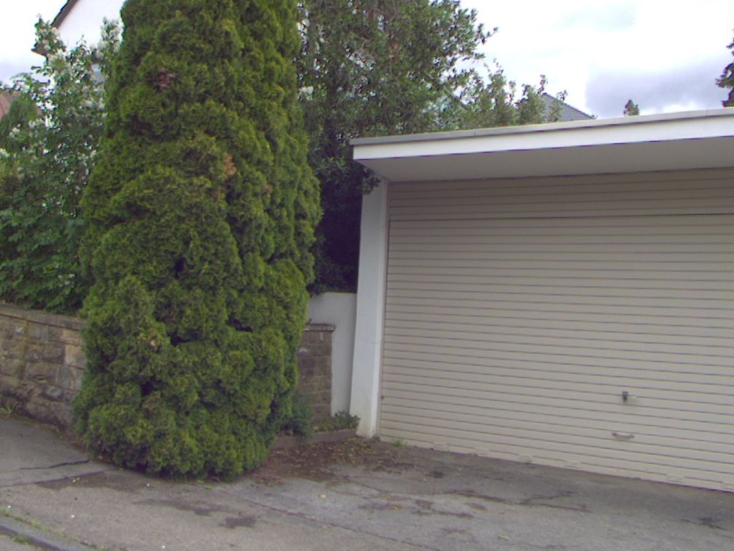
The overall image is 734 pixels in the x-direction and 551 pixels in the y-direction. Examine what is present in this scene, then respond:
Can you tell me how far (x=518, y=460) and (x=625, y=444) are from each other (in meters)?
1.10

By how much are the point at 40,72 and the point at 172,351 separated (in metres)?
2.97

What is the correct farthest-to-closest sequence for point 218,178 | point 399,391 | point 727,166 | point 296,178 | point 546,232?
point 399,391
point 546,232
point 727,166
point 296,178
point 218,178

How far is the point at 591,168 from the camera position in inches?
326

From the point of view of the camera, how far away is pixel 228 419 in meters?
6.10

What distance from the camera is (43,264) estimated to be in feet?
22.9

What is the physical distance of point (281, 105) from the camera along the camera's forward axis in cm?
641

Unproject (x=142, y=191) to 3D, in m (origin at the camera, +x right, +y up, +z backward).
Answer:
(-1.69, 0.60, -5.70)

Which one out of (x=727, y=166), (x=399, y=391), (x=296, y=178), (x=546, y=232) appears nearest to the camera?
(x=296, y=178)

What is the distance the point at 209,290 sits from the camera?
6.07m

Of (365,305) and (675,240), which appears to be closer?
(675,240)

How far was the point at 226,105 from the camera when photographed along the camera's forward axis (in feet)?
20.0

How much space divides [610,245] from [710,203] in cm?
98

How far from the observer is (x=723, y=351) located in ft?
25.9

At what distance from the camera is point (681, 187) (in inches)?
320

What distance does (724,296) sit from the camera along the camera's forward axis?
26.0 feet

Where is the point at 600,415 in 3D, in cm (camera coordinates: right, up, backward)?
(238, -139, -830)

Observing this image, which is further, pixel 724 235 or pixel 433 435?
pixel 433 435

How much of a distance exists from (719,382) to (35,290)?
6.61 metres

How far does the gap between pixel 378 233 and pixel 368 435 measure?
2.32m

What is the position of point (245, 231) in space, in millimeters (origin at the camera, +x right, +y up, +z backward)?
(-973, 336, -6130)

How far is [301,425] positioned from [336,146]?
3.25 m
